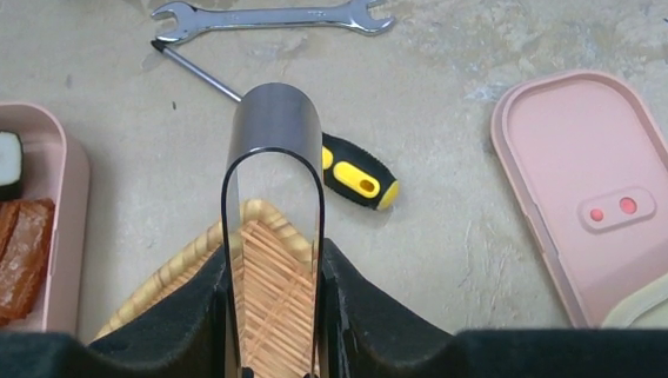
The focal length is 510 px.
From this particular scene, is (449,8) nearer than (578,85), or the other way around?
(578,85)

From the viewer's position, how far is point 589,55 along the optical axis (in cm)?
36.6

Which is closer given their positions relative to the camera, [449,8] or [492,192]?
[492,192]

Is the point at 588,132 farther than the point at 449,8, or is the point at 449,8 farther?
the point at 449,8

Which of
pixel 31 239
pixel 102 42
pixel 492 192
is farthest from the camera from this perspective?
pixel 102 42

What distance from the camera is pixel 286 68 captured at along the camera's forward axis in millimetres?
352

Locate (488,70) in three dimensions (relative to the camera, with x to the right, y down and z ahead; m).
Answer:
(0.105, -0.081, 0.359)

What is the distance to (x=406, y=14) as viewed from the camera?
0.371m

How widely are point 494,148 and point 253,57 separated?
17.4cm

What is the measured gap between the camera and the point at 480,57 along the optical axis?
1.187ft

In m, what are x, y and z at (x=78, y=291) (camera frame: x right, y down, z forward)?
(-0.151, 0.060, 0.288)

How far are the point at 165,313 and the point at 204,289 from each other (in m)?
0.014

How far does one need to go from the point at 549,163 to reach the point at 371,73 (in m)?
0.127

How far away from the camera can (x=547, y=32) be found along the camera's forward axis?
37.1 centimetres

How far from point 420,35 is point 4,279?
1.011 ft

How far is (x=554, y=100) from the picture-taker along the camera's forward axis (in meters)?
0.342

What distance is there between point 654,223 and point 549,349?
33.4cm

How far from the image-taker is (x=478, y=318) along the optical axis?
0.303 m

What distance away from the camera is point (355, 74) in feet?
1.157

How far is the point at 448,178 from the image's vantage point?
331mm

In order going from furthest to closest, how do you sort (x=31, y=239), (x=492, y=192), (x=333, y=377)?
1. (x=492, y=192)
2. (x=31, y=239)
3. (x=333, y=377)

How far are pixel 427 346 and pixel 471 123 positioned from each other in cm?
28.7

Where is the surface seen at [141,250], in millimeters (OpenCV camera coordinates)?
(-119, 38, 306)
